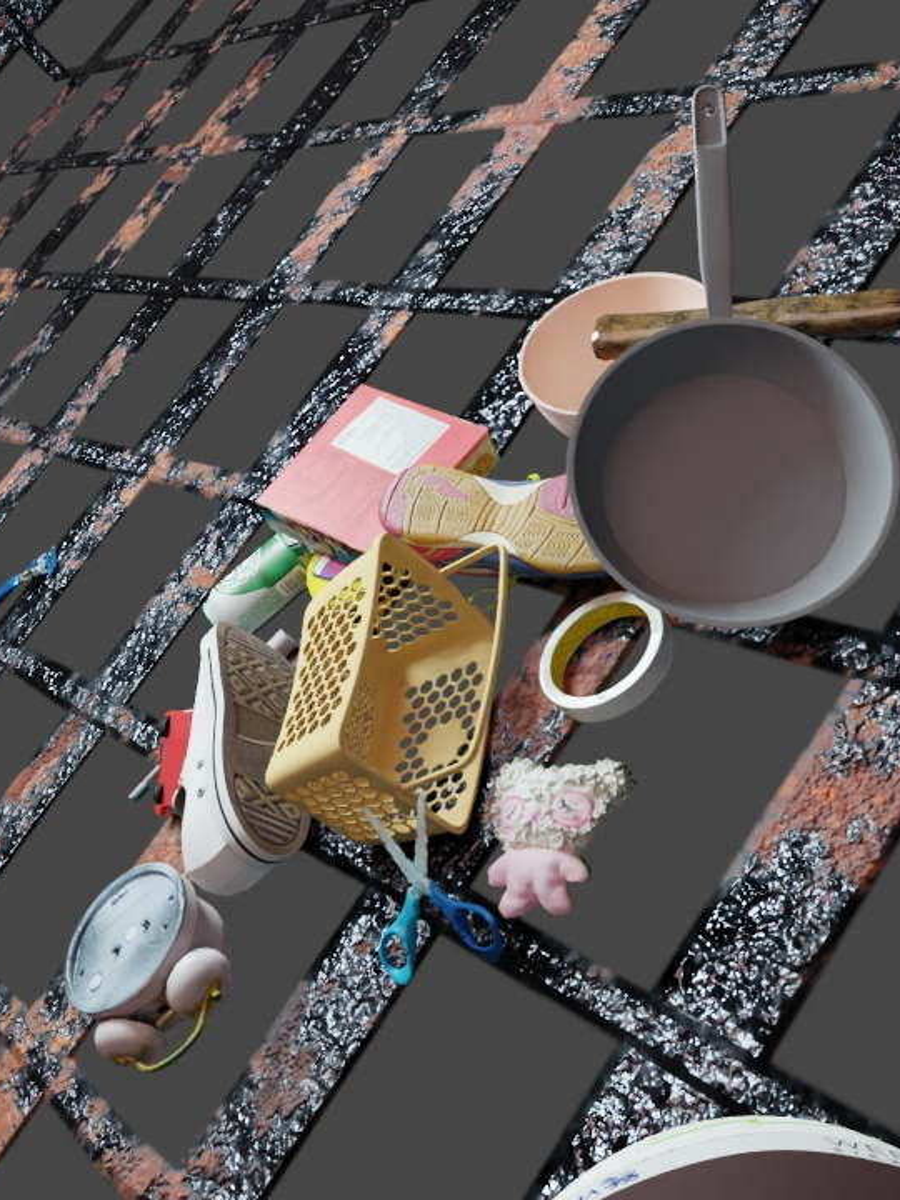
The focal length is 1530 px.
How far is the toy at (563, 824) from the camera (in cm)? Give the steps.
Opposite edges: (558, 765), (558, 916)
Real size ≈ 9.3 cm
Apparent size = 916 - 765 = 151 px
Distance = focal length × real size / apparent size = 1530 × 9.3 / 151 = 94.2 cm
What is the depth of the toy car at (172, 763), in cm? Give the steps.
Opposite edges: (180, 710), (164, 816)
Real size ≈ 8.6 cm
Apparent size = √((180 - 164)² + (816 - 710)²) = 107 px
Distance = focal length × real size / apparent size = 1530 × 8.6 / 107 = 123.0 cm
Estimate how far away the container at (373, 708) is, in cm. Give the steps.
Opposite edges: (412, 546), (355, 842)
Real size ≈ 20.2 cm
Apparent size = √((412 - 355)² + (842 - 546)²) = 301 px
Distance = focal length × real size / apparent size = 1530 × 20.2 / 301 = 102.7 cm
